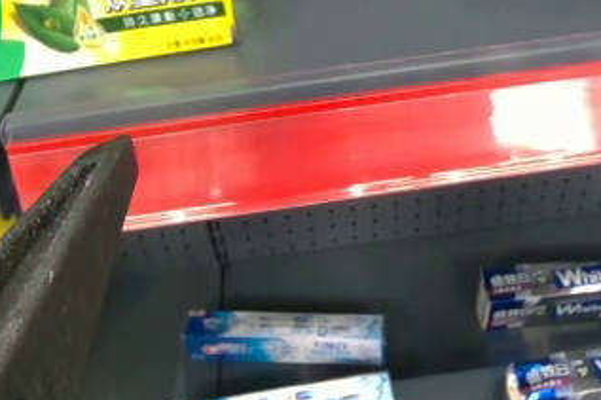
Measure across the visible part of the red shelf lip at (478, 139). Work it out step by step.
Real size: about 4.0 cm
Endpoints: (470, 79), (484, 177)
Size in pixels = sqrt((484 - 470)^2 + (177 - 79)^2) = 99 px
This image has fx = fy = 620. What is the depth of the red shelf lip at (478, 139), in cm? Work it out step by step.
Depth = focal length * real size / size in pixels = 620 * 4.0 / 99 = 25.1 cm
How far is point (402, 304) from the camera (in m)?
0.65
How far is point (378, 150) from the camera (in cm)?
25.1
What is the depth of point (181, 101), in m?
0.24
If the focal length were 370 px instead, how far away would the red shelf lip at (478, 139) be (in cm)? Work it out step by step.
Depth = focal length * real size / size in pixels = 370 * 4.0 / 99 = 14.9 cm
